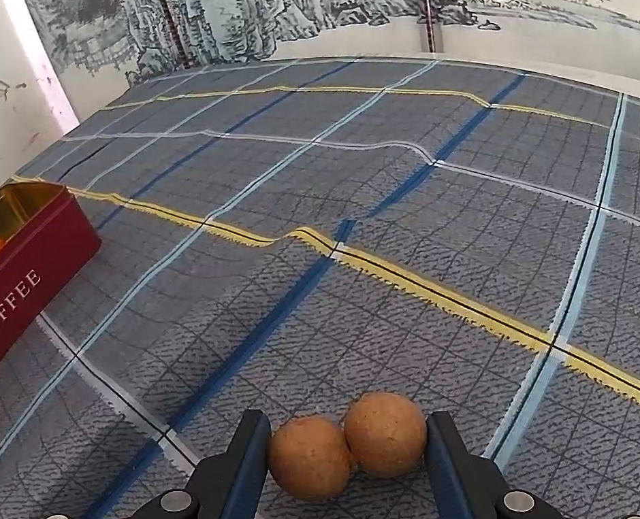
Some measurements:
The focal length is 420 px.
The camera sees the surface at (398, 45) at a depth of 23.7 in.
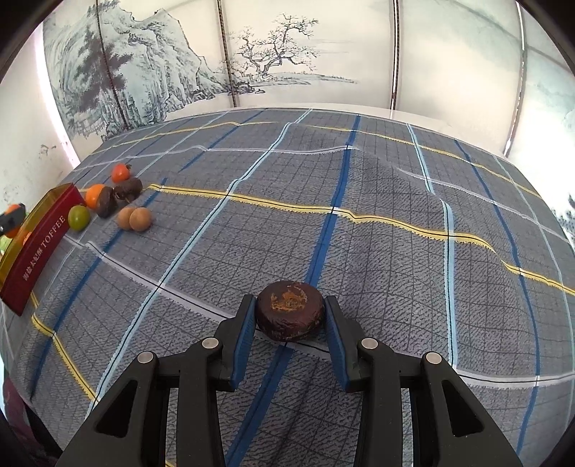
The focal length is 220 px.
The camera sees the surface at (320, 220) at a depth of 6.9 in.
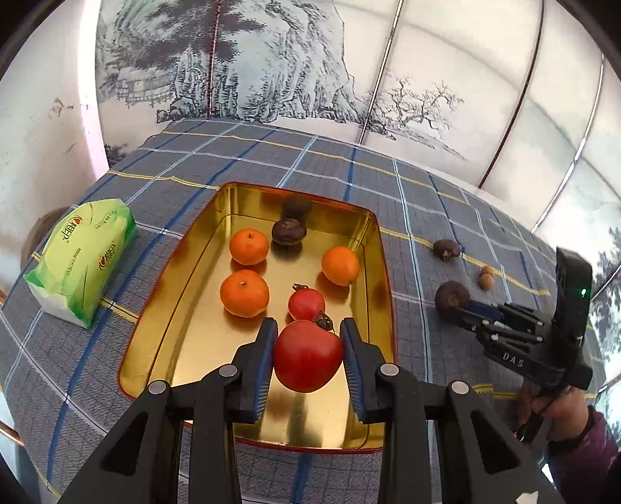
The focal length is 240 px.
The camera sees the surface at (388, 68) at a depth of 20.9 in.
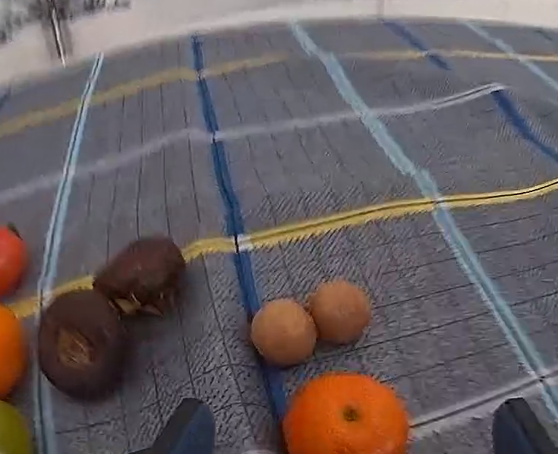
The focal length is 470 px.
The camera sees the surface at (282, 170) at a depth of 10.6 in.
